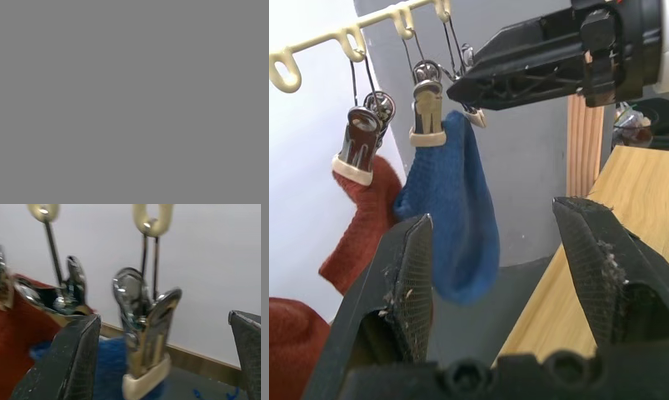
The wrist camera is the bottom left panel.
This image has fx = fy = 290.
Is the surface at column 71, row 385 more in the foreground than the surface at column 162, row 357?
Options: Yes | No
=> Yes
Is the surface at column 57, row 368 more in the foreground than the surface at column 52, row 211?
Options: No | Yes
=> Yes
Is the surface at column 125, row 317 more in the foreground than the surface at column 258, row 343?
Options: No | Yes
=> No
